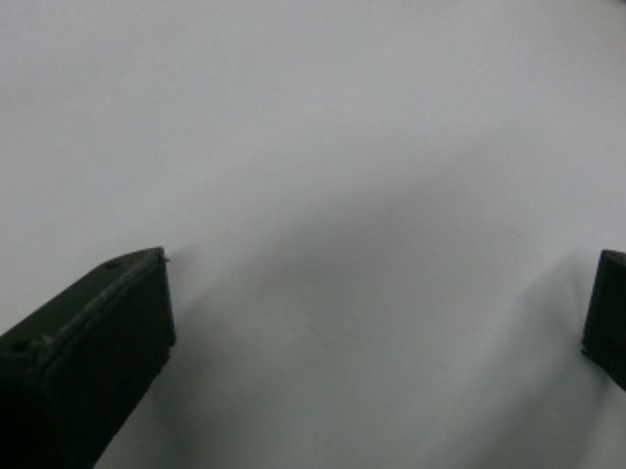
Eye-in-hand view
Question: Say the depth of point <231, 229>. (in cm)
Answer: Somewhere near 12.4 cm.

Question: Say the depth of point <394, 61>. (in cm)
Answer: Somewhere near 14.6 cm.

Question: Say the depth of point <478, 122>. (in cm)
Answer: Somewhere near 13.4 cm.

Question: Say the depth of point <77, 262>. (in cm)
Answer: Somewhere near 12.4 cm.

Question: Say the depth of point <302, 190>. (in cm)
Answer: Somewhere near 12.8 cm.

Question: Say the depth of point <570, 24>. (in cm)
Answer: Somewhere near 14.8 cm.

